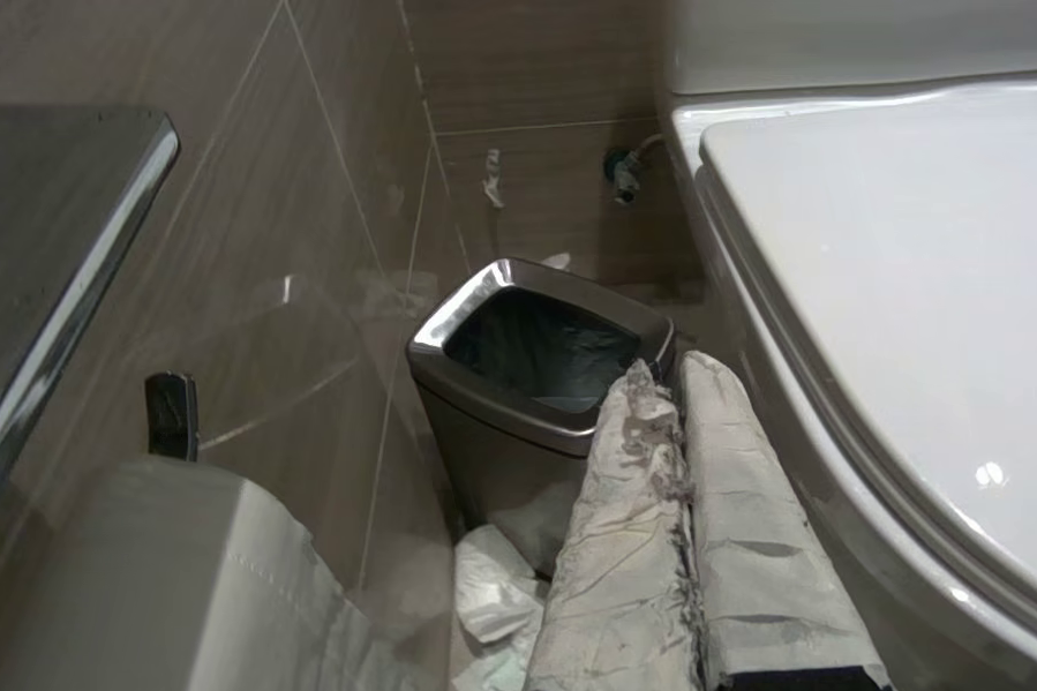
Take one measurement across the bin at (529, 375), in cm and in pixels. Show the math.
Actual span: about 27.8 cm
Endpoints: (455, 497), (587, 282)
Apparent span = sqrt((587 - 455)^2 + (497 - 282)^2) = 252 px
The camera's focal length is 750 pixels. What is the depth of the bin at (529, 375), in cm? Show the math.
Distance = focal length * actual span / apparent span = 750 * 27.8 / 252 = 82.7 cm
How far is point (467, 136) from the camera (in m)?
1.03
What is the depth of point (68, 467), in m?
0.28
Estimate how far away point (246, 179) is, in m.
0.45
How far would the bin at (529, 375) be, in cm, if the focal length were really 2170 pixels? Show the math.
Distance = focal length * actual span / apparent span = 2170 * 27.8 / 252 = 239.4 cm
